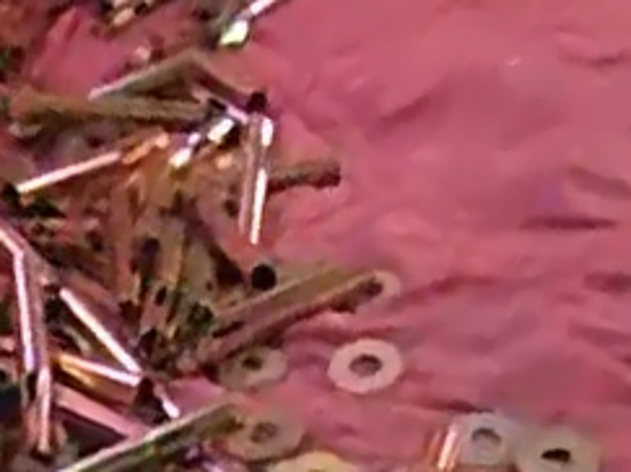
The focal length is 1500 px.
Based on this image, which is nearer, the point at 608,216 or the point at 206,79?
the point at 608,216

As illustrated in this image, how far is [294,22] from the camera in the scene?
2.309 ft

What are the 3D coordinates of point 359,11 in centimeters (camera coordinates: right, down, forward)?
(2.1, -10.5, 70.7)

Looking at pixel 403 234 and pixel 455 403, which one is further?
pixel 403 234

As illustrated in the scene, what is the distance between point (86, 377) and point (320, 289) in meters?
0.093

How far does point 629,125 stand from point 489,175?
6.1 centimetres

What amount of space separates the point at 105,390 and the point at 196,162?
16.4cm

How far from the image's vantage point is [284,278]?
530mm

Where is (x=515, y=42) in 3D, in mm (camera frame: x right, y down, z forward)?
(88, -85, 665)

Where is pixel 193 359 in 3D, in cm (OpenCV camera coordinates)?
(-4.1, 4.2, 50.6)

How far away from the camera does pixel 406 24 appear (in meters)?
0.693

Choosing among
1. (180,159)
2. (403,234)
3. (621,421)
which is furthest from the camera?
(180,159)

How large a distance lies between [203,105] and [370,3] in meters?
0.111

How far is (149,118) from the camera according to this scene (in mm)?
641

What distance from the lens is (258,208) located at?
0.572 m

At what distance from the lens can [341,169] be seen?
607 millimetres

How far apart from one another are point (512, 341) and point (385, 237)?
0.238 feet

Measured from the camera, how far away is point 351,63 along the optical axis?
2.208 feet

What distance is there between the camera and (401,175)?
58.4 centimetres

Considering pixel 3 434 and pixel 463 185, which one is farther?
pixel 463 185

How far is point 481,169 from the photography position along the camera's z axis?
58.7 centimetres

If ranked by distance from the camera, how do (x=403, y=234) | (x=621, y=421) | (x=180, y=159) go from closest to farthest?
(x=621, y=421)
(x=403, y=234)
(x=180, y=159)
